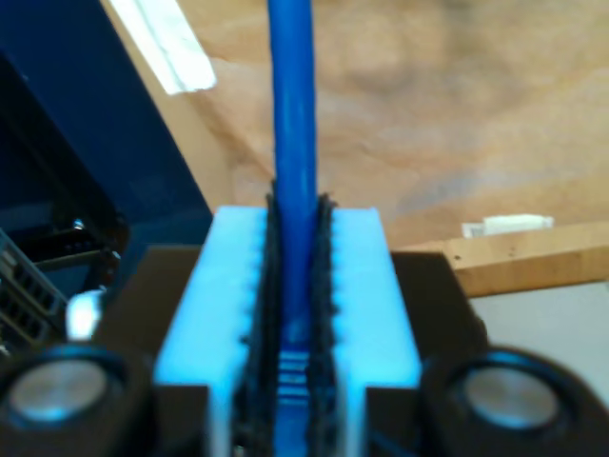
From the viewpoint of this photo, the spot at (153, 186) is 59 cm away.
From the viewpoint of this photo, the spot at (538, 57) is 43 cm away.
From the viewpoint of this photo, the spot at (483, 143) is 48 cm away.
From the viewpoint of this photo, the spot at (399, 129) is 48 cm away.
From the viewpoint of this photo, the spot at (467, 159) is 49 cm away.
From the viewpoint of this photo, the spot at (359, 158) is 50 cm away.
